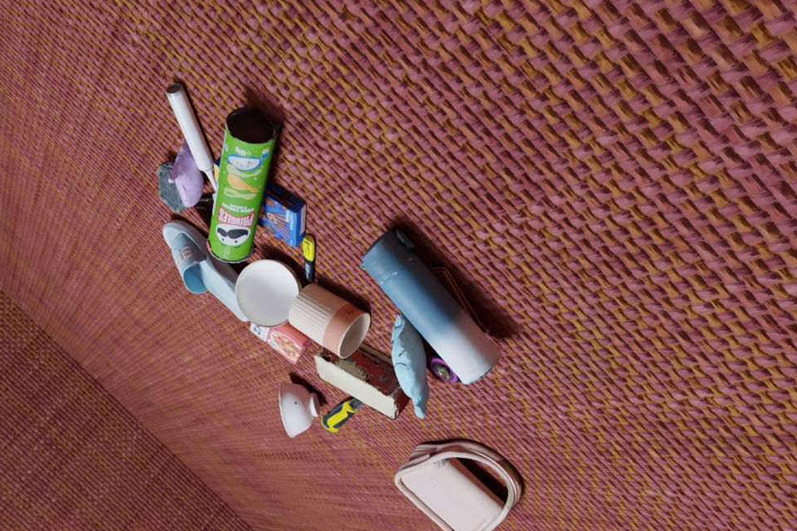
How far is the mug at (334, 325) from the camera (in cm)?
121.4
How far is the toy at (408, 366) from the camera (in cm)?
112.6
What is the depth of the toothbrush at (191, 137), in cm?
113.7
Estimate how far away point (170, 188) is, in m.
1.248
